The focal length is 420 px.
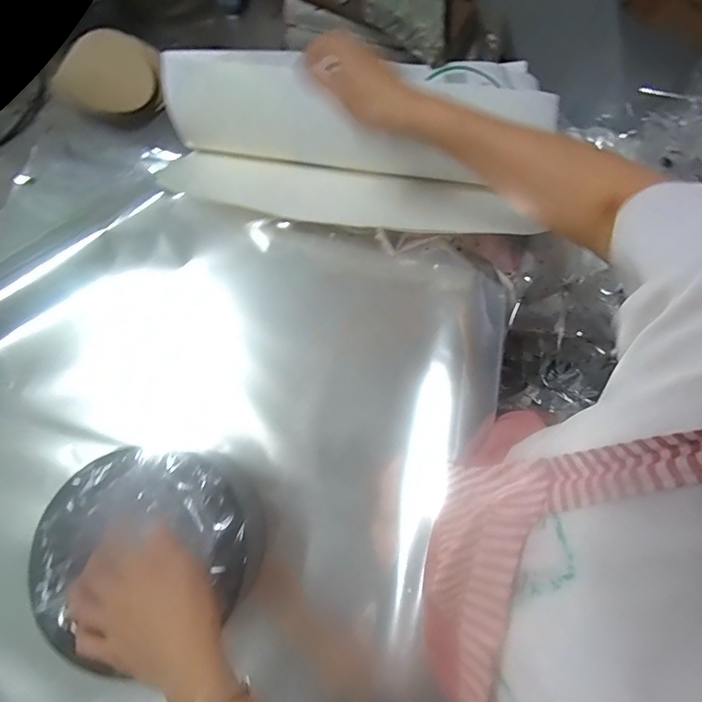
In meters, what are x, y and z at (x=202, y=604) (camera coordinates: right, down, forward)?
(-0.122, 0.208, 0.346)

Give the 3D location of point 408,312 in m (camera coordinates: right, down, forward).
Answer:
(0.079, -0.053, 0.584)

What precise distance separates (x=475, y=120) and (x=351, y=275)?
0.807 feet

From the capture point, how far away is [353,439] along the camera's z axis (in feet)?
1.816

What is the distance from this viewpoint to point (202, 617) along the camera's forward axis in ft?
1.113

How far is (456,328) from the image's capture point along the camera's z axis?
577 millimetres

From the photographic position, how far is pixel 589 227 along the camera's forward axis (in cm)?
37.9

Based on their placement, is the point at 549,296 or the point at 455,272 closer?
the point at 455,272

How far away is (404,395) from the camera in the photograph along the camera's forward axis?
0.580 meters

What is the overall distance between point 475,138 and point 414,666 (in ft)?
1.757

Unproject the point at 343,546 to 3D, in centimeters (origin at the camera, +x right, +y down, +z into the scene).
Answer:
(-0.8, 23.1, 49.6)

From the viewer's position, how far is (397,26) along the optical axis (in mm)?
581

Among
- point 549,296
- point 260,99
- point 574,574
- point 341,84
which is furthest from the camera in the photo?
point 549,296

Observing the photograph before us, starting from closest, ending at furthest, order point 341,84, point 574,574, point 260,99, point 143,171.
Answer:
point 574,574 → point 341,84 → point 260,99 → point 143,171

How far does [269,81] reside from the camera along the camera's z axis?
51.3 cm

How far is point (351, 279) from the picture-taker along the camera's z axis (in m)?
0.579

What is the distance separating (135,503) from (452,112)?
48.3 centimetres

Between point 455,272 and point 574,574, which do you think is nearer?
point 574,574

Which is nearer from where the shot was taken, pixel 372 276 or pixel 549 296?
pixel 372 276

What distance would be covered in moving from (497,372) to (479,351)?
0.037 metres

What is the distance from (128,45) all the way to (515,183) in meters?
0.601

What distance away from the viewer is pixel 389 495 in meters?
0.537

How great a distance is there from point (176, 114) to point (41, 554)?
1.714 ft
